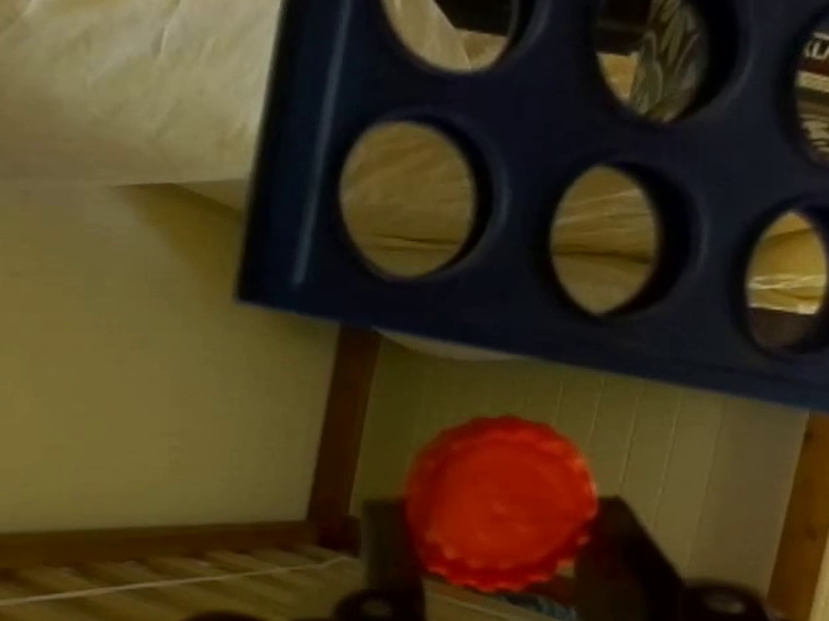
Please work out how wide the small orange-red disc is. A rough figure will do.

roughly 31 mm

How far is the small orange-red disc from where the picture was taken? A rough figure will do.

roughly 157 mm

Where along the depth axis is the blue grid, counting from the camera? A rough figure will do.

roughly 158 mm

